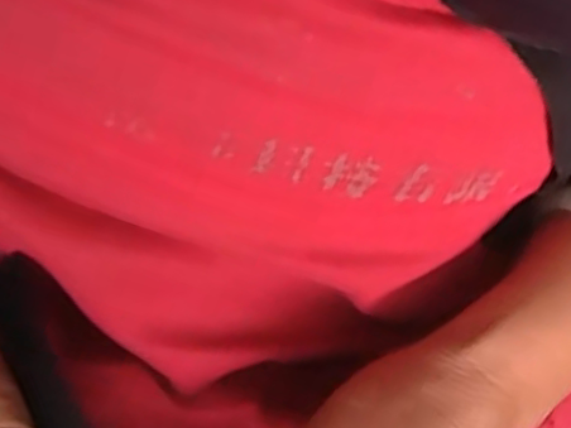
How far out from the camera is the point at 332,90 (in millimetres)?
230

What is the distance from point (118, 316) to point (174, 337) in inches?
0.85

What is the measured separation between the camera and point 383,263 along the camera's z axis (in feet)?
0.894

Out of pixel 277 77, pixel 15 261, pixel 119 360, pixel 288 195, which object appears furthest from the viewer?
pixel 119 360

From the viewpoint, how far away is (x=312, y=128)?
235 mm

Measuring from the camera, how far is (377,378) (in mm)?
267

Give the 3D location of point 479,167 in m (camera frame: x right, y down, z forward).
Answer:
(0.062, -0.015, 0.255)

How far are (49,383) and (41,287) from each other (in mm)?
34

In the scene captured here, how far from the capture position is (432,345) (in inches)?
10.61

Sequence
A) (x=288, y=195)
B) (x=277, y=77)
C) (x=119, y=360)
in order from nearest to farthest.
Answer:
(x=277, y=77)
(x=288, y=195)
(x=119, y=360)

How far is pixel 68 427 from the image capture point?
0.866 feet

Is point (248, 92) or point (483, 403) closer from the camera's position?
point (248, 92)

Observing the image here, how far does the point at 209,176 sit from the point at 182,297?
0.175 feet

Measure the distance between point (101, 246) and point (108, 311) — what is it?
2.7 cm

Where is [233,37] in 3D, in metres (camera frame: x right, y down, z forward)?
(-0.014, -0.048, 0.220)

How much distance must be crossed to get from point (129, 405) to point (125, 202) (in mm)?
121

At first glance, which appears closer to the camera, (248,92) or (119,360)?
(248,92)

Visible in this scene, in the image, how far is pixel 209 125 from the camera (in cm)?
23.5

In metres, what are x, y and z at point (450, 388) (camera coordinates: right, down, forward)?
(0.054, 0.057, 0.256)

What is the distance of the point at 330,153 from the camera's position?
0.241 m

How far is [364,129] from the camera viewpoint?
0.779 ft

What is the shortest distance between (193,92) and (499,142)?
97mm

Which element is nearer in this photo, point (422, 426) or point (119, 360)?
point (422, 426)
